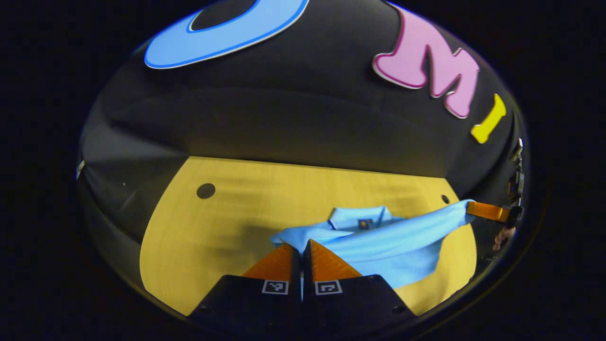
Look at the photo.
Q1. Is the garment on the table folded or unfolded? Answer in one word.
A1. Unfolded

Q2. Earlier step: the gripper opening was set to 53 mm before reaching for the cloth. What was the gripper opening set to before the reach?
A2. It was set to 53 mm.

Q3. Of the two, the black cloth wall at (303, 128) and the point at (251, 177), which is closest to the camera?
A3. the black cloth wall at (303, 128)

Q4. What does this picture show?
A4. A light blue collared shirt is being handled by grippers over a yellowish tabletop, with a black backdrop carrying big colourful letters behind it.

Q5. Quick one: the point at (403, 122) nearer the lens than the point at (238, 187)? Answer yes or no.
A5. yes

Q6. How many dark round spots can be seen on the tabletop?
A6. There are two dark round spots on the tabletop.

